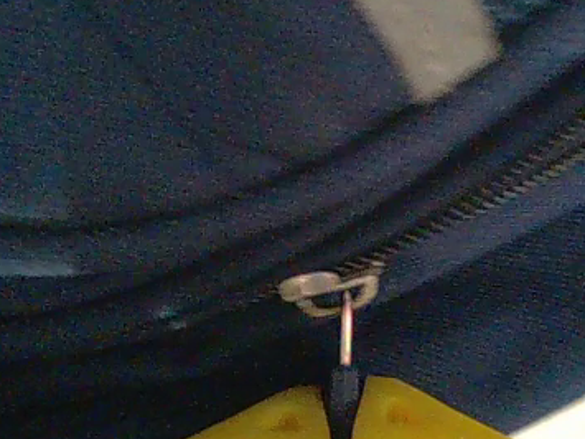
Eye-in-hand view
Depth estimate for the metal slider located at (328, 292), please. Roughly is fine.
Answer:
91 mm
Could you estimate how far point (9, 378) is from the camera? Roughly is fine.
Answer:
105 mm
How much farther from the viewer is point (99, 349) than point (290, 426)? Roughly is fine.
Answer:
21 mm
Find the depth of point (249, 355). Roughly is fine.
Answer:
98 mm
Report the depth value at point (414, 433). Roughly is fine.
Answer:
76 mm
